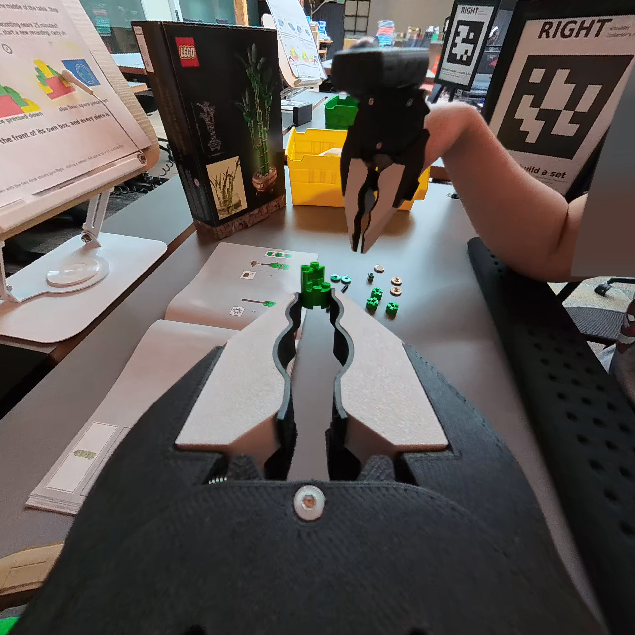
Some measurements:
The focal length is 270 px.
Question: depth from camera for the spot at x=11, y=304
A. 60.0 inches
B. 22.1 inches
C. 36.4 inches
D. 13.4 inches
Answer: D

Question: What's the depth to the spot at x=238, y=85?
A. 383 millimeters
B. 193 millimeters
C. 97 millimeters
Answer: A

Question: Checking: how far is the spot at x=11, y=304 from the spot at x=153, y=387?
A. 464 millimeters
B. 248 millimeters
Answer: B

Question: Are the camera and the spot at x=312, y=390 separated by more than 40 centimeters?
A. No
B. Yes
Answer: A

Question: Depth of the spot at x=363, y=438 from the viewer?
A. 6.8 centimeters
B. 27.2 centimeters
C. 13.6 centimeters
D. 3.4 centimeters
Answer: A

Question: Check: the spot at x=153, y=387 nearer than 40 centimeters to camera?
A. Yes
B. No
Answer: A

